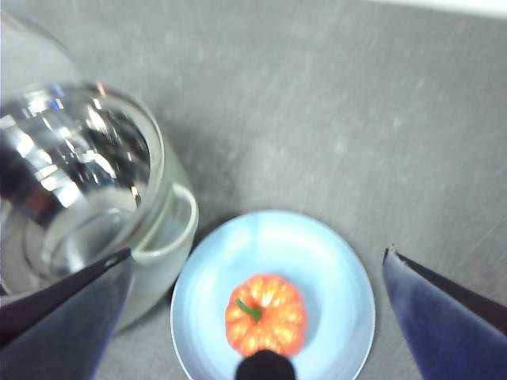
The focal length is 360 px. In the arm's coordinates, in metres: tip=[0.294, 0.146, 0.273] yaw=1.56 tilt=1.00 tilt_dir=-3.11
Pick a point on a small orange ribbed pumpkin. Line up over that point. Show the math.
Small orange ribbed pumpkin: pixel (265, 316)
Going straight down, the gripper lands at: (271, 369)
Error right in the image ~ -0.004 m
Error up in the image ~ 0.037 m
Image right, in the arm's axes = (cos(yaw), sin(yaw)) = (cos(1.56), sin(1.56)) = (0.011, 1.000)
Image up, in the arm's axes = (-sin(yaw), cos(yaw)) = (-1.000, 0.011)
Move = error right * image right + error up * image up = -0.004 * (0.011, 1.000) + 0.037 * (-1.000, 0.011) = (-0.037, -0.004) m
New position = tip + move = (0.294, 0.146) + (-0.037, -0.004) = (0.257, 0.142) m
Distance to move = sqrt((-0.037)**2 + (-0.004)**2) = 0.037 m
Lined up to begin with (within 0.02 m)? 0.037 >= 0.02, so no
